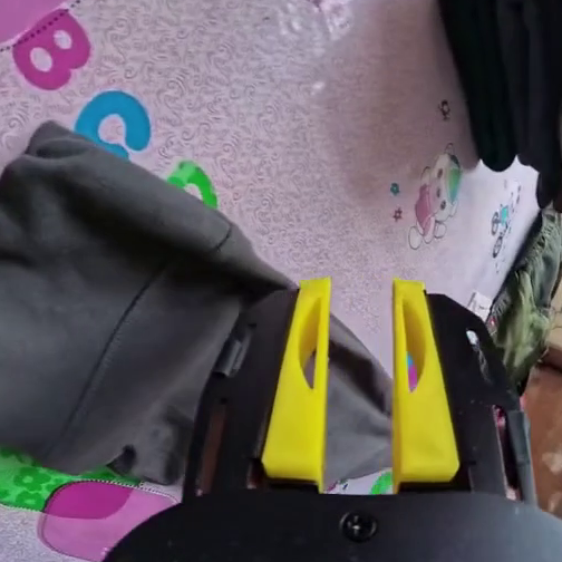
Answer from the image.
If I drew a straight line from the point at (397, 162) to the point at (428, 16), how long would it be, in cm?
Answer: roughly 20.4 cm
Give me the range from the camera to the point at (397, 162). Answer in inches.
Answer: That's 13.4 in.
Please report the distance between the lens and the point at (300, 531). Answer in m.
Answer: That's 0.046 m.
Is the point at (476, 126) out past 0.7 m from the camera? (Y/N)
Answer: N
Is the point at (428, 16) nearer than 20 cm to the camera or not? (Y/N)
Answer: N
